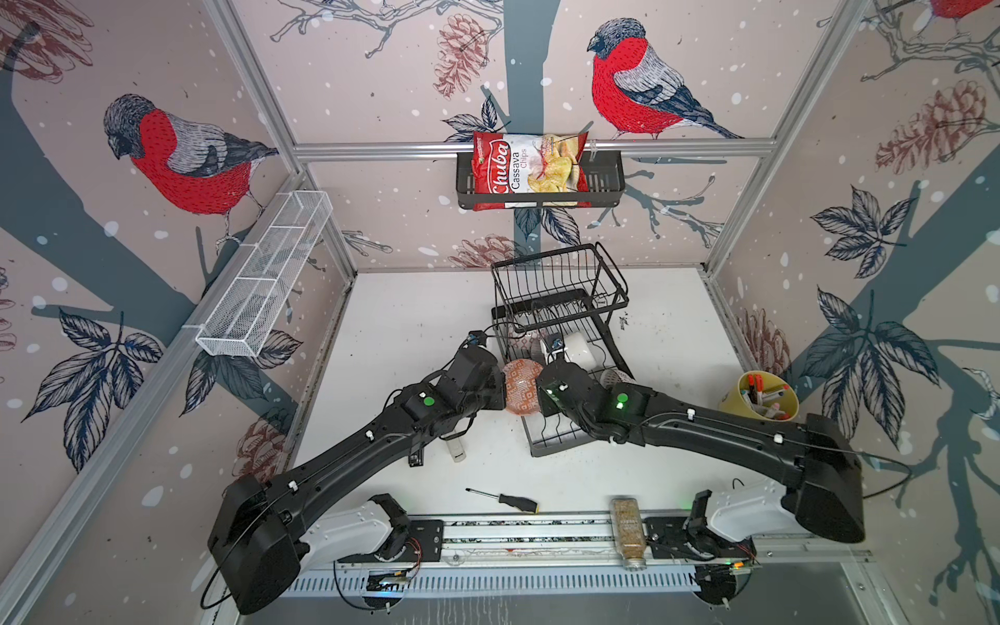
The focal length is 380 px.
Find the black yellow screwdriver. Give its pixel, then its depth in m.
(529, 506), 0.774 m
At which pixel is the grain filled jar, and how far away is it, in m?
(627, 532), 0.713 m
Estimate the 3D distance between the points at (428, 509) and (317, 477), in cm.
42.7
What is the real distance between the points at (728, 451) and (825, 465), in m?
0.092
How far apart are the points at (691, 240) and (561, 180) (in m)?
0.559
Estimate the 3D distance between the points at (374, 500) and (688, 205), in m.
1.080
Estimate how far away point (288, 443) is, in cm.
92.8
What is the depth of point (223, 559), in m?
0.421
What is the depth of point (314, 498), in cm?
42.7
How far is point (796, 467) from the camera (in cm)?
42.2
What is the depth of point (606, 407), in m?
0.566
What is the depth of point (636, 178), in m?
1.038
